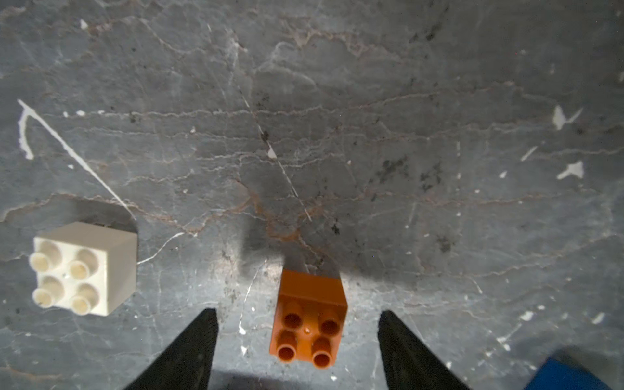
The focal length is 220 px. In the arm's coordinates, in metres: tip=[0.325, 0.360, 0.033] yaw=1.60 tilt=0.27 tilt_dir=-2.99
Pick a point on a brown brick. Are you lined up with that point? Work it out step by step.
Brown brick: at (308, 323)
Going straight down, the gripper lands at: (301, 319)
Offset right in the image ≈ 0.003 m
Offset up in the image ≈ -0.003 m
Image right, in the arm's axes = (cos(yaw), sin(yaw)) = (cos(1.60), sin(1.60)) = (-0.029, 1.000)
Image up, in the arm's axes = (-sin(yaw), cos(yaw)) = (-1.000, -0.029)
Move = offset right · image right + offset up · image up = 0.003 · (-0.029, 1.000) + (-0.003) · (-1.000, -0.029) = (0.003, 0.003) m
New position = tip + move = (0.325, 0.360) + (0.003, 0.003) = (0.328, 0.363) m
Distance to move = √(0.003² + 0.003²) = 0.004 m
Lined up (within 0.02 m)? 0.004 < 0.02, so yes
